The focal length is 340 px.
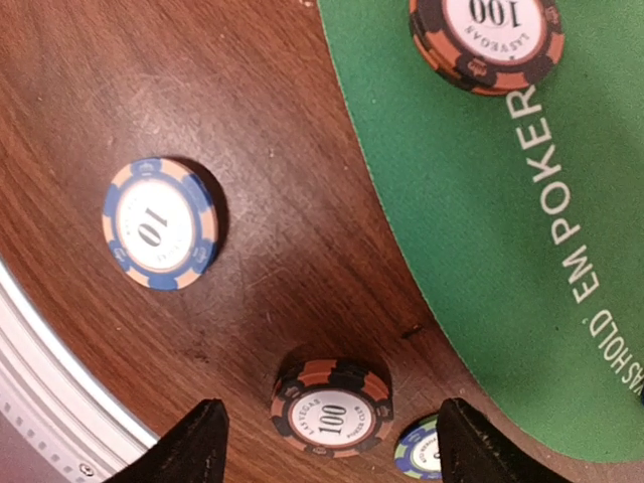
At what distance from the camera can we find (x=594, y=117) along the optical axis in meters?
0.076

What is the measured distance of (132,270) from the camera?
0.094 meters

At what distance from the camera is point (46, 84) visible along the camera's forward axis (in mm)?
86

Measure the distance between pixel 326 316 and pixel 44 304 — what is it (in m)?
0.121

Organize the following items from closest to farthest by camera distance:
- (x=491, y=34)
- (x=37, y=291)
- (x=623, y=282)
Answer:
(x=491, y=34) → (x=623, y=282) → (x=37, y=291)

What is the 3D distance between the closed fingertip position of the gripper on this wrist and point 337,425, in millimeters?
9

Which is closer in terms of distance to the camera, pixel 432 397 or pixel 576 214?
pixel 576 214

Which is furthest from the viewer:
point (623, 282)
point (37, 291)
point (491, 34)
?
point (37, 291)

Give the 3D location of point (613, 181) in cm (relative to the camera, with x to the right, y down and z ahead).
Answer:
(9.0, -1.8, 8.0)

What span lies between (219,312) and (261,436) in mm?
56

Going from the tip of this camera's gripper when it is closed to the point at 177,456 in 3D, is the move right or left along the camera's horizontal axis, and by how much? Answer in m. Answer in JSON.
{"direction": "left", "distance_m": 0.035}

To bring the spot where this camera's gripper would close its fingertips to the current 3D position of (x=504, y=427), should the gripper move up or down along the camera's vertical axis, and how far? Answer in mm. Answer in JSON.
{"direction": "down", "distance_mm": 20}

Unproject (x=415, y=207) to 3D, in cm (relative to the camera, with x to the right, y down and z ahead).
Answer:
(2.3, -0.8, 8.7)

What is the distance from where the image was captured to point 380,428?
0.098 meters

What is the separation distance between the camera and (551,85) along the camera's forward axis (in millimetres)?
75

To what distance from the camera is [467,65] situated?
2.66 inches

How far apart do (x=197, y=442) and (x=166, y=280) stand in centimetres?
4.7

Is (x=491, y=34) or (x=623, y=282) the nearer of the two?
(x=491, y=34)

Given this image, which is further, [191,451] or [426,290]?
[426,290]

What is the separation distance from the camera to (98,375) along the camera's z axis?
11.7 centimetres

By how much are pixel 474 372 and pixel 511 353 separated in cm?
1.4

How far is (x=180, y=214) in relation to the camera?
0.088 metres

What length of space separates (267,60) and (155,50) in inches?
1.42

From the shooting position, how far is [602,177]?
80mm

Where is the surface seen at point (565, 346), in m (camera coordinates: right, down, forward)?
(0.083, 0.038, 0.096)

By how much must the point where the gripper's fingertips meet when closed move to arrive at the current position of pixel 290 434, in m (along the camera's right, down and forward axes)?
(-0.014, 0.011, 0.009)
